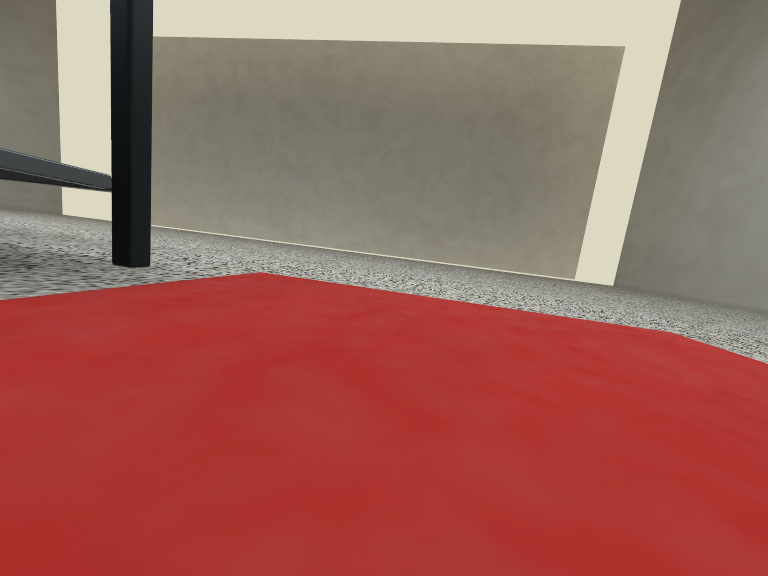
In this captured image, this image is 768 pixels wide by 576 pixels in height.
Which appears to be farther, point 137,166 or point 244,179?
point 244,179

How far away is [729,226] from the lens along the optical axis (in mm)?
2891

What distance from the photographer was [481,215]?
243.82 inches

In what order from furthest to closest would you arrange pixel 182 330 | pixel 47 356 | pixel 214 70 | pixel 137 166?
pixel 214 70 → pixel 137 166 → pixel 182 330 → pixel 47 356

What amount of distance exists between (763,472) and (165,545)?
0.221m

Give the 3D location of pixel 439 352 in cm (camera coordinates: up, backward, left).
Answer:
(-5.0, -22.1, -4.3)

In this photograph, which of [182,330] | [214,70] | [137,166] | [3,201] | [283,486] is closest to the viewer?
[283,486]

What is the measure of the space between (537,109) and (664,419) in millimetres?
7357

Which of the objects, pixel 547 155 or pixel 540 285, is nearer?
pixel 540 285

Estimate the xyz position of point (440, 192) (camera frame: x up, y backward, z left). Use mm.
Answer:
(2101, -6271, -1243)

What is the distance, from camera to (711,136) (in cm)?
323.1

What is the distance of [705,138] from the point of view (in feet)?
10.834

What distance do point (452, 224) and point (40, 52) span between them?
28.301ft

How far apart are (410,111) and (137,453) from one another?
7.241 meters

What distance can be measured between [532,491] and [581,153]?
24.397 ft

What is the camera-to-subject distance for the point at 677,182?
3.603 metres

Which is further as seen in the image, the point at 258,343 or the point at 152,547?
the point at 258,343

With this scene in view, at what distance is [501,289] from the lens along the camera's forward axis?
1681mm

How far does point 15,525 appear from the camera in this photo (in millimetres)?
67

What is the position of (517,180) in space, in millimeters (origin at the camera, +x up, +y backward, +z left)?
(2263, -5999, -2810)

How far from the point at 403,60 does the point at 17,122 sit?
24.340ft

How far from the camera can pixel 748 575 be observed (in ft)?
0.251

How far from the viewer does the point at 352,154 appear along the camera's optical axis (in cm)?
647.5
